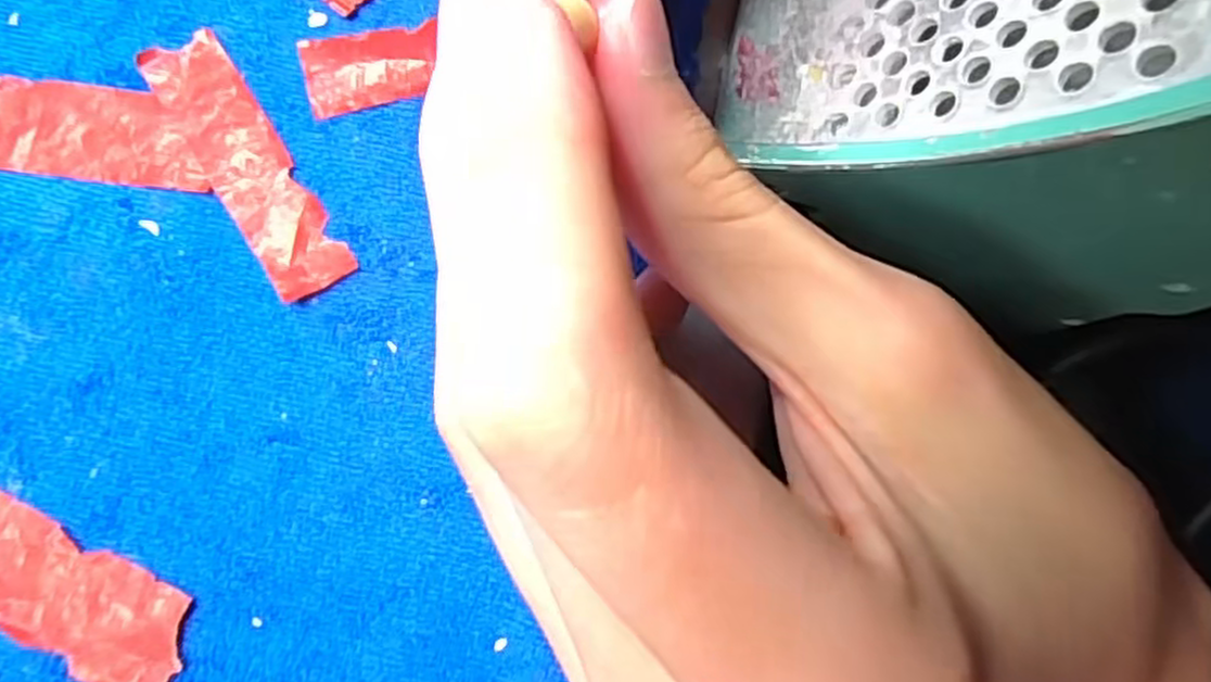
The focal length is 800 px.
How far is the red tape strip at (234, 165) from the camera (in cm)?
15.7
